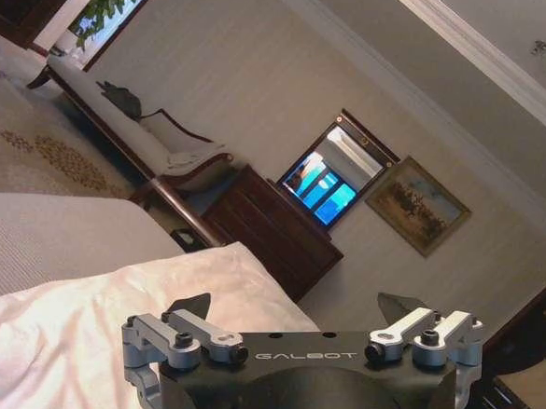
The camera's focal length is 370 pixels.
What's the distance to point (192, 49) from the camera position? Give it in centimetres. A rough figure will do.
Around 382cm.
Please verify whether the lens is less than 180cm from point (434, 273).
No
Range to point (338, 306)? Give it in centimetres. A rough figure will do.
That's 357cm.
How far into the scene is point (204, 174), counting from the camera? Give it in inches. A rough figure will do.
It's about 123in away.
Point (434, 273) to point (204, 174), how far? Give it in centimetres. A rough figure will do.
The distance is about 232cm.
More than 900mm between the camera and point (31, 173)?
Yes
